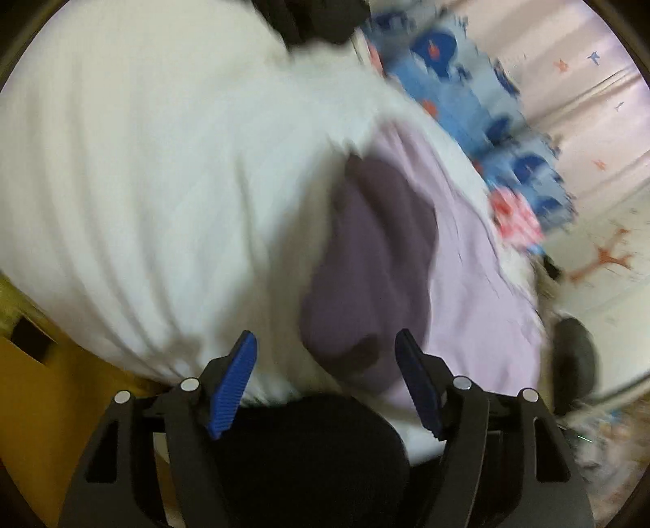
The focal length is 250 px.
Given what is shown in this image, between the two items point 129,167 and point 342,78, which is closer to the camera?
point 129,167

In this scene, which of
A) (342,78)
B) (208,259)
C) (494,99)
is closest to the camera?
(208,259)

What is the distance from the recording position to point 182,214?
0.18 meters

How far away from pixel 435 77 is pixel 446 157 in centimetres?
42.9

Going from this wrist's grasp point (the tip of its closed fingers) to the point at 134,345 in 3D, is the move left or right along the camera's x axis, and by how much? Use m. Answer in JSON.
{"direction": "left", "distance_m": 0.135}

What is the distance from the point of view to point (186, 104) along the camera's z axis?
0.20 metres

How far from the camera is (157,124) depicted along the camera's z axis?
6.54 inches

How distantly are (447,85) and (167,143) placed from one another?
1.17 m

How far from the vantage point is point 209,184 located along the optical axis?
20.3 cm

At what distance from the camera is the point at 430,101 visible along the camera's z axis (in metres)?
0.89

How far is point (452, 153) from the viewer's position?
85.0 centimetres

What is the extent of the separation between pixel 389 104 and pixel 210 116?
69.4 cm

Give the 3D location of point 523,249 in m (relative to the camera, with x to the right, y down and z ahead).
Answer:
(0.970, -0.098, 0.948)

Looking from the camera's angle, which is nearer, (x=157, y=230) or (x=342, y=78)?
(x=157, y=230)

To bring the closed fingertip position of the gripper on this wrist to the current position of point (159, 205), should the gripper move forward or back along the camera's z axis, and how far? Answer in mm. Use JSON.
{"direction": "forward", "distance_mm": 32}

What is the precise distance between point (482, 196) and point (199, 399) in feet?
3.77

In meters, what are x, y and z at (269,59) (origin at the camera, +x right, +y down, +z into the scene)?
(-0.128, -0.472, 0.402)

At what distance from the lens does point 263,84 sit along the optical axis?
34.2 centimetres

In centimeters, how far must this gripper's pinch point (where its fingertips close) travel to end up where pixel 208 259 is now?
11.3

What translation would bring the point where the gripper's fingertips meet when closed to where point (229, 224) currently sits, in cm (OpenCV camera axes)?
(-8.3, -7.3, 7.1)

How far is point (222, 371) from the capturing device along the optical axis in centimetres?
8.0

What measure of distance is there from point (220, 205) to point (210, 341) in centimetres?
11.6

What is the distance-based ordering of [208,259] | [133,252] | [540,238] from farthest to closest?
[540,238], [208,259], [133,252]

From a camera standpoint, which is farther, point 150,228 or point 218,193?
point 218,193

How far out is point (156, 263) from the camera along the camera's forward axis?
153mm

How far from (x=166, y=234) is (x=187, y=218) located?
0.077 feet

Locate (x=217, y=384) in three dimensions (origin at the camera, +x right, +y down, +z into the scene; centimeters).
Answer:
(-3.7, 3.9, 7.3)
